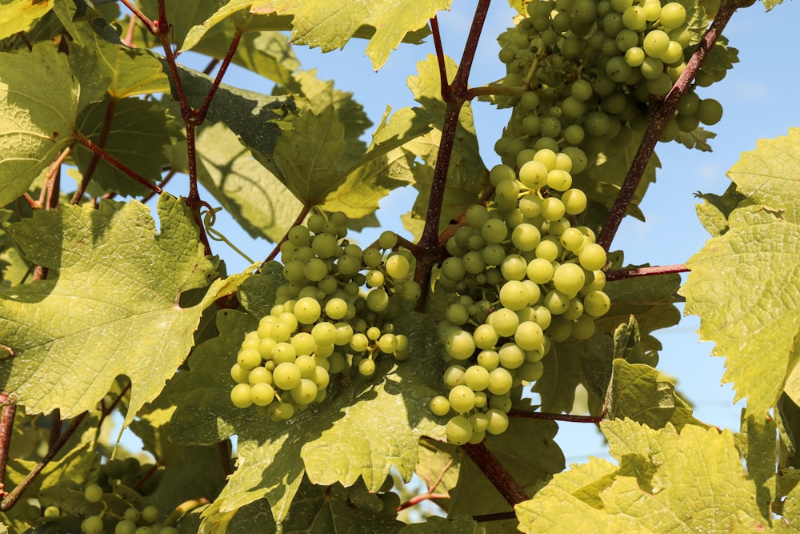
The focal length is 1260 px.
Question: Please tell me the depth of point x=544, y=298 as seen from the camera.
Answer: 23.6 in.

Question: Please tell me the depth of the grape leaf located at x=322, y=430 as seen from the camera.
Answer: 22.6 in.

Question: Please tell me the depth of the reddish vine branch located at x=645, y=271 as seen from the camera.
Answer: 25.2 in.

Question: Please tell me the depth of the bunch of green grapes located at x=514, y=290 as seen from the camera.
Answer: 22.7 in.

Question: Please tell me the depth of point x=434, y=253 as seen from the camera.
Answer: 24.8 in.

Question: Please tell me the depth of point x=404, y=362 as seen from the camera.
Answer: 23.8 in.

